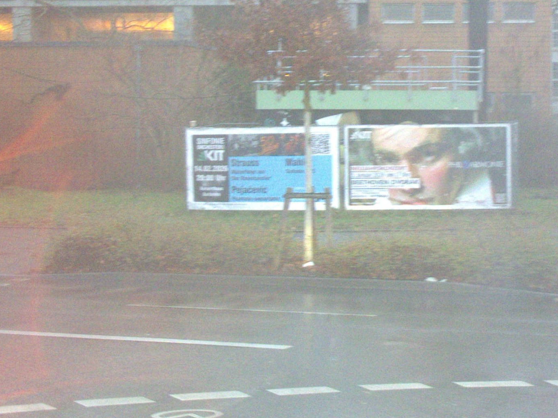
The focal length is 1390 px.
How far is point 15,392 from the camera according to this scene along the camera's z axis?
9869 mm

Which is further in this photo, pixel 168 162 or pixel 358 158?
pixel 168 162

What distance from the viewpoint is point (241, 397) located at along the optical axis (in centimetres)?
964

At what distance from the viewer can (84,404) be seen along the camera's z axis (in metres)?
9.36

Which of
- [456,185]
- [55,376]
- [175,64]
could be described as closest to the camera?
[55,376]

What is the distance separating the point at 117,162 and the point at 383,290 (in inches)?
1065

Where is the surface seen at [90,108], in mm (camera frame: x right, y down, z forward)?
(-6066, -3216, 44984)

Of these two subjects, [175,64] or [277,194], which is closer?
[277,194]

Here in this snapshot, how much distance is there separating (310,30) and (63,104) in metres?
27.1

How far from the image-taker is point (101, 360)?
1140 centimetres

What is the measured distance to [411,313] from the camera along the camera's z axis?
61.7ft

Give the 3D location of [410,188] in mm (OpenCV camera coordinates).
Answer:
(2708, -412, 28681)

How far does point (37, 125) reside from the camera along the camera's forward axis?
45.1 meters

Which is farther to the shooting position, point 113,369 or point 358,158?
point 358,158

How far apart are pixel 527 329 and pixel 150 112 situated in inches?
1083

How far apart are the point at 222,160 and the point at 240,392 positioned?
19905mm

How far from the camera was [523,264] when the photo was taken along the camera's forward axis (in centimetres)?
1808

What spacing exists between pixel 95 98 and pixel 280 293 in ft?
87.0

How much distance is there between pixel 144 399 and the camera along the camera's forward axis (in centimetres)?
960

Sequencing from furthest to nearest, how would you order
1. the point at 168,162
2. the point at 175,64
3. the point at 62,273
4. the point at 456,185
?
the point at 175,64 > the point at 168,162 > the point at 456,185 > the point at 62,273

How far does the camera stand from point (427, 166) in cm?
2866

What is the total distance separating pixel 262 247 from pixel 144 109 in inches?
1014

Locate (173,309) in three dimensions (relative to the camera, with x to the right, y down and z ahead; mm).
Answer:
(-1515, 1433, 19951)
